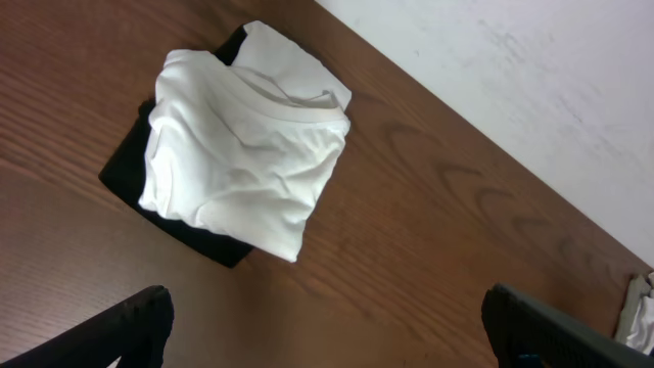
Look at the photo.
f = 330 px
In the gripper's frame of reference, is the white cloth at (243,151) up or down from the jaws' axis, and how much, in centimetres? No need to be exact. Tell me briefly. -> It's 4 centimeters down.
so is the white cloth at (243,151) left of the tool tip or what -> yes
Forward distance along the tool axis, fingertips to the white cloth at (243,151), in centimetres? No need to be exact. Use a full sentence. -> For the fingertips to be even with the white cloth at (243,151), the arm must advance 23 centimeters.
